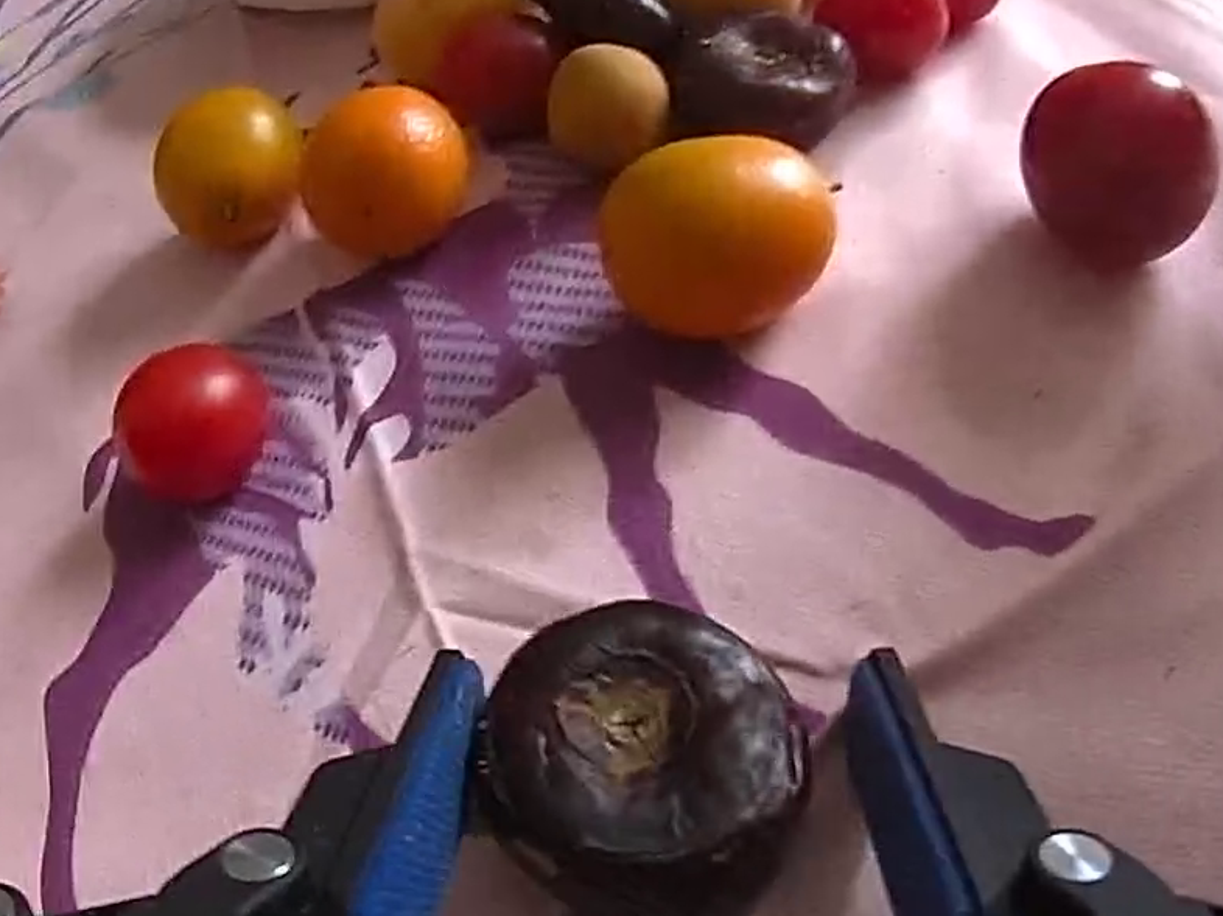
Q1. If the photo were rotated 180 degrees, which side of the large orange located at (223, 171) would the dark purple wrinkled fruit located at (646, 753) be on, left or right?
A1. left

Q2. Would turning the camera right swing it toward or away from the large orange located at (223, 171)?
A2. away from

